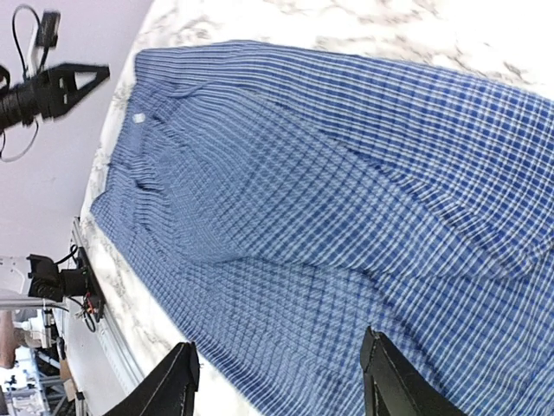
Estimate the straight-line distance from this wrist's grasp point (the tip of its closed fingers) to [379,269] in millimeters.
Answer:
107

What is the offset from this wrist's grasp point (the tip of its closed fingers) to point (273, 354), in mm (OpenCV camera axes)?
(2, 70, 133)

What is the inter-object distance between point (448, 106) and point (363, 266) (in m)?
0.109

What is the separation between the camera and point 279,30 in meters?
0.269

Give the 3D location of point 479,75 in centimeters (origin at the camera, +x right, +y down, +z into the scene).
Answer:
(13.9, -8.6, 15.1)

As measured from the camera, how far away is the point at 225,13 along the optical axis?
33.3 cm

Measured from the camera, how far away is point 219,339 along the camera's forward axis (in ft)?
0.891

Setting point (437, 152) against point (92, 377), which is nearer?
point (437, 152)

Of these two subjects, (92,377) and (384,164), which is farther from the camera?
(92,377)

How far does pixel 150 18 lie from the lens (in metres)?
0.512

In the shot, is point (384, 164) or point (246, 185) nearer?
point (384, 164)

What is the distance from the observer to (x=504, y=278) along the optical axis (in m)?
0.128

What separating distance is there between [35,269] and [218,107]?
19.99 inches

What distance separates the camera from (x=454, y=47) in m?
0.162

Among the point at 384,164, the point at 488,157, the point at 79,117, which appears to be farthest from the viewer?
the point at 79,117

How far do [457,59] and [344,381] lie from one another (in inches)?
9.35

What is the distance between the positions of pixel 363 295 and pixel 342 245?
36 millimetres

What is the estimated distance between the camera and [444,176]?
0.516ft

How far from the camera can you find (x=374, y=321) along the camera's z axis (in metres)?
0.170

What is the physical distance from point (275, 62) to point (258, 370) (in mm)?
260

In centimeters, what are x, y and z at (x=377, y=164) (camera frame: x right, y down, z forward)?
(7.0, -2.7, 18.5)

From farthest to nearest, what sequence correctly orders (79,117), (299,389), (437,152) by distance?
(79,117) → (299,389) → (437,152)

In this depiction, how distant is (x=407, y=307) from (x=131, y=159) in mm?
437

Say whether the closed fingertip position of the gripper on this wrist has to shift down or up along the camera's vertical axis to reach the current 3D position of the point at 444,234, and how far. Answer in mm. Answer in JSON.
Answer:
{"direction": "up", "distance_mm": 35}

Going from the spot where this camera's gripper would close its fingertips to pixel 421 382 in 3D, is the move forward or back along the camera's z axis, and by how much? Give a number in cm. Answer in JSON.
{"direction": "back", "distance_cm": 3.2}

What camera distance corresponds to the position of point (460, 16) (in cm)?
15.7

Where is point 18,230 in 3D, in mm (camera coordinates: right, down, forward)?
(-658, 63, 588)
